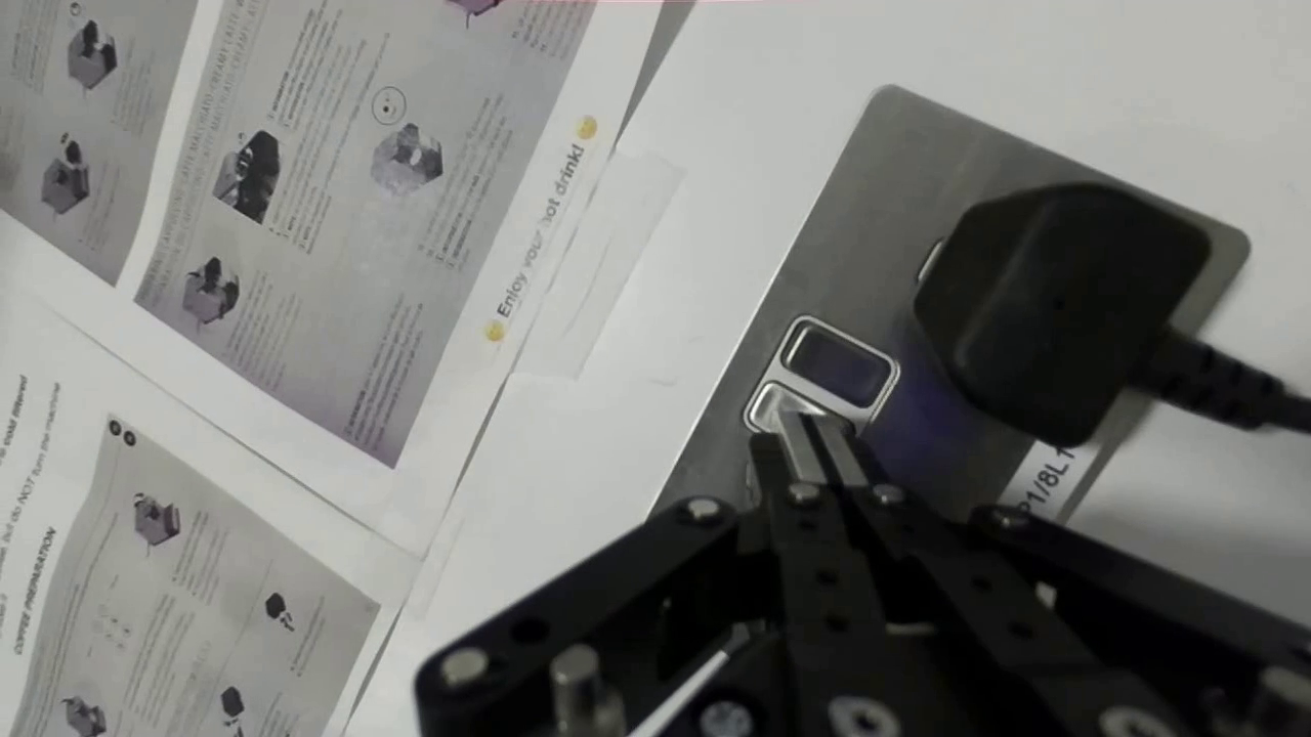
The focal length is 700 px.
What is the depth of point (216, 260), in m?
0.23
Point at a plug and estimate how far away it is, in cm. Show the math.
Pixel: (1067, 264)
Edge pixels: (984, 410), (1111, 187)
Apparent size = sqrt((1111 - 984)**2 + (410 - 187)**2) = 257 px
True size ~ 4.9 cm
Distance = focal length * true size / apparent size = 700 * 4.9 / 257 = 13.3 cm
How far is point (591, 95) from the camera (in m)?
0.19
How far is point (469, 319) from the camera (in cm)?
20.7
